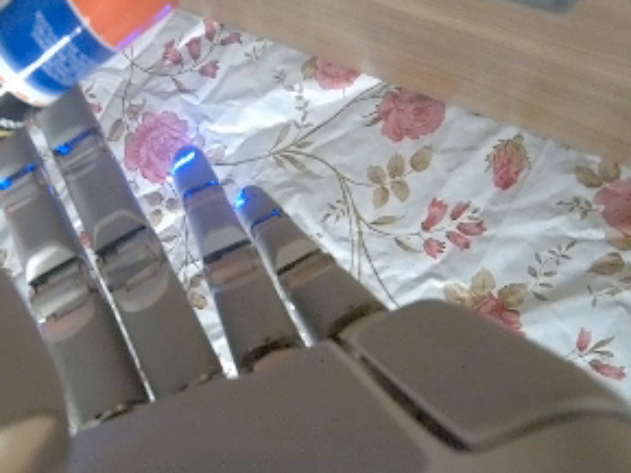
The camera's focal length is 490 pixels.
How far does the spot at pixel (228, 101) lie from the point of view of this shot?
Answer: roughly 550 millimetres
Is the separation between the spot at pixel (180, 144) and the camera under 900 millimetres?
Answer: yes
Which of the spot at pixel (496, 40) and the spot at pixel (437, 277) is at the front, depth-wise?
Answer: the spot at pixel (496, 40)
